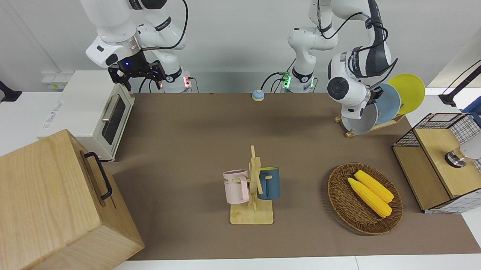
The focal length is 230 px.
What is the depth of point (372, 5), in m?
0.716
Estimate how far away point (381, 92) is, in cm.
88.2
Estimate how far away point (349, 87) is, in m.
0.716
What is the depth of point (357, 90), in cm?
73.8
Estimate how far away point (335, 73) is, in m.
0.749
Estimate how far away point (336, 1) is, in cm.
78.2
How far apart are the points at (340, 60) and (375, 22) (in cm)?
14.0
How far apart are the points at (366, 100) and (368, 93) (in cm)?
2.6
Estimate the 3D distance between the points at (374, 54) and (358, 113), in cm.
21.9
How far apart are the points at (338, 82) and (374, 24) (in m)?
0.202
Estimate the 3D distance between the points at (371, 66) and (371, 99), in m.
0.197
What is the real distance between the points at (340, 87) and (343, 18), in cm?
27.6
